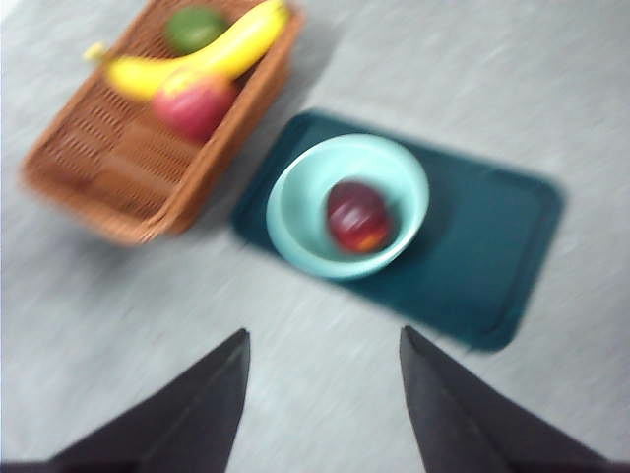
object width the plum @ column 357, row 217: 1.9 inches
